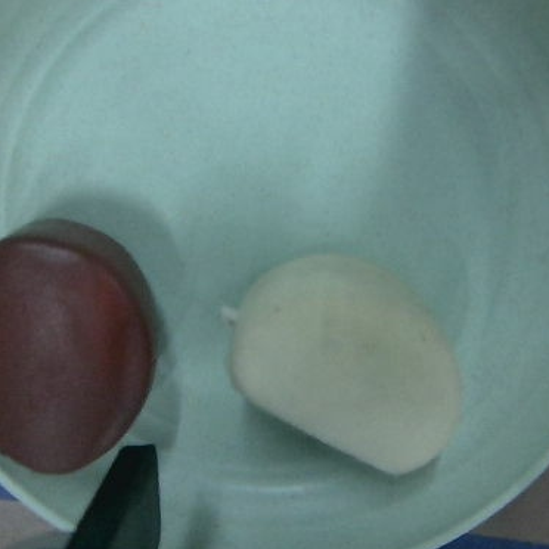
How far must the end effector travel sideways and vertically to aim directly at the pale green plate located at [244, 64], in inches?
Left 1.2 in and up 3.8 in.

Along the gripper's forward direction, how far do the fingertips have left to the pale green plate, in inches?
1.6 in.

